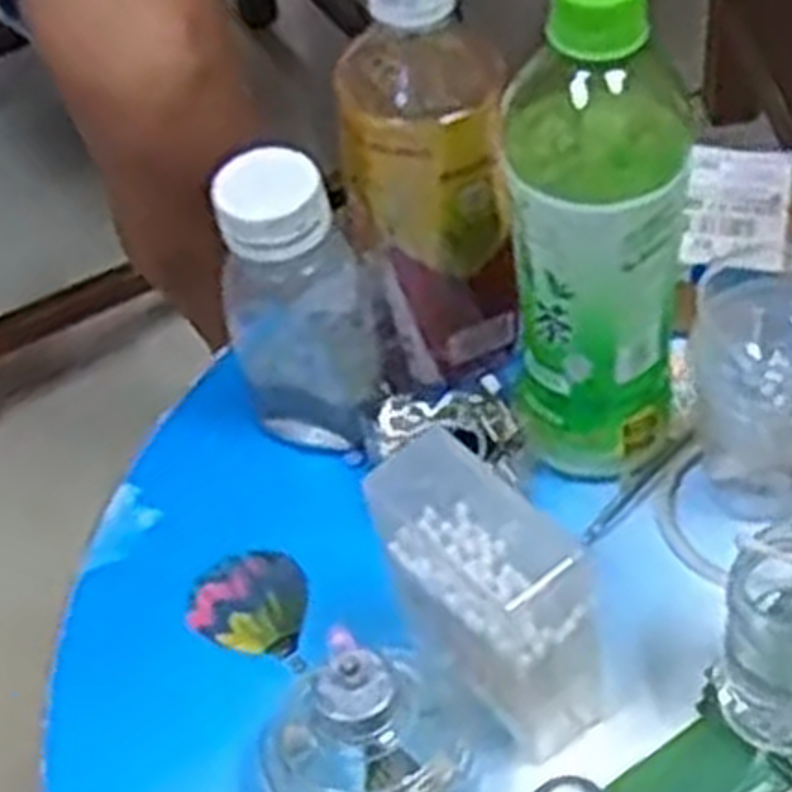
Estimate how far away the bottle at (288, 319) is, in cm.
56.6
